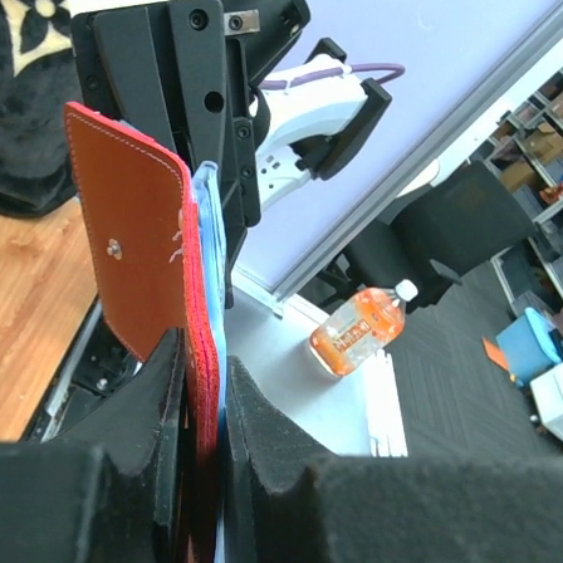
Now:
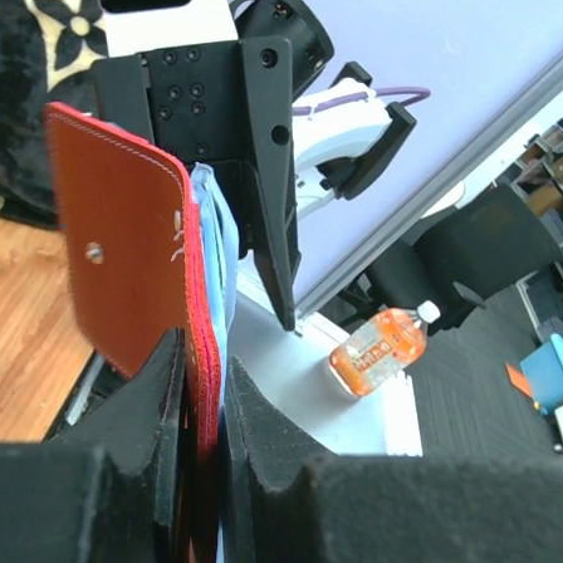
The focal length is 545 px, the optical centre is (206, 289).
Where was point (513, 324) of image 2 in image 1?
[488, 299]
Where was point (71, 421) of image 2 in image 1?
[51, 412]
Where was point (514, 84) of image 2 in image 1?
[486, 60]
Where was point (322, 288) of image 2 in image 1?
[301, 269]
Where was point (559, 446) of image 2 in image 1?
[535, 417]
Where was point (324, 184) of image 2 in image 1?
[300, 164]
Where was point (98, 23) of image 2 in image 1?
[64, 3]
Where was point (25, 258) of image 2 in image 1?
out of view
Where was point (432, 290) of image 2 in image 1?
[410, 268]
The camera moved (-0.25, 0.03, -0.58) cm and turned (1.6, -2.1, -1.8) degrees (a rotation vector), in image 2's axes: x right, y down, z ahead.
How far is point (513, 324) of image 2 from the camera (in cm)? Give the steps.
Match in image 1: (488, 299)
Lens distortion: small
Corrected for the turn = (488, 299) rotated by (-1.6, 2.1, 1.8) degrees = (513, 324)
Shift in x = 513 − 513 = 0 px, too small to triangulate
Estimated depth ≈ 444.1 cm
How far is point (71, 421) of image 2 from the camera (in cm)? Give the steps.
Match in image 1: (51, 412)
Lens distortion: small
Corrected for the turn = (51, 412) rotated by (-1.6, 2.1, 1.8) degrees = (67, 422)
Shift in x = 67 − 71 = -4 px, too small to triangulate
Estimated depth ≈ 61.0 cm
